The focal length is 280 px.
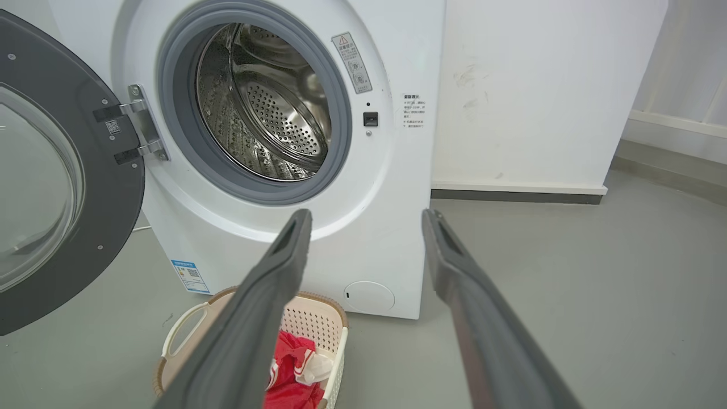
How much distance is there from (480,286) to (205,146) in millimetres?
610

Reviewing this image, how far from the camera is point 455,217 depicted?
3.374 ft

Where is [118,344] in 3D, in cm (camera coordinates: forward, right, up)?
(65.9, -59.4, -35.1)

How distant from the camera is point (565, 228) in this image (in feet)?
3.072

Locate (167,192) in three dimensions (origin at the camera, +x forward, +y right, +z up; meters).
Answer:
(0.570, -0.398, 0.017)

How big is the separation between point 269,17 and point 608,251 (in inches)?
42.31

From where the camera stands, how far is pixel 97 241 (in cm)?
46.9

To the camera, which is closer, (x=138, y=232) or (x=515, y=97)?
(x=515, y=97)

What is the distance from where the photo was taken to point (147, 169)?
550 millimetres

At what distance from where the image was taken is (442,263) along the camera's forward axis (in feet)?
0.280

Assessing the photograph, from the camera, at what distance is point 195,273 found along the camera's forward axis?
2.292 ft

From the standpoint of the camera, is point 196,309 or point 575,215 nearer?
point 196,309

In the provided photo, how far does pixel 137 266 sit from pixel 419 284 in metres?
0.920

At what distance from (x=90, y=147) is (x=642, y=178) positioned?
185.6 cm

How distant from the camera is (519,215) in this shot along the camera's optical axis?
102.0cm

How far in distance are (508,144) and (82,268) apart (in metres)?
1.172

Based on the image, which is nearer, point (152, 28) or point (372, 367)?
point (152, 28)

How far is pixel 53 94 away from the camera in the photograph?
38.0 centimetres

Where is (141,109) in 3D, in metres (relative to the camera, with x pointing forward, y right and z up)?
(0.489, -0.393, 0.163)

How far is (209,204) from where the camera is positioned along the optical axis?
1.926 feet

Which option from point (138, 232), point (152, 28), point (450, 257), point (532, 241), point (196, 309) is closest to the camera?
point (450, 257)

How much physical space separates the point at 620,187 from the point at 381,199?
124.7cm

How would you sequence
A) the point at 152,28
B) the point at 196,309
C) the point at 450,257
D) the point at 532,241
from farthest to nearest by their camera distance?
the point at 532,241
the point at 196,309
the point at 152,28
the point at 450,257
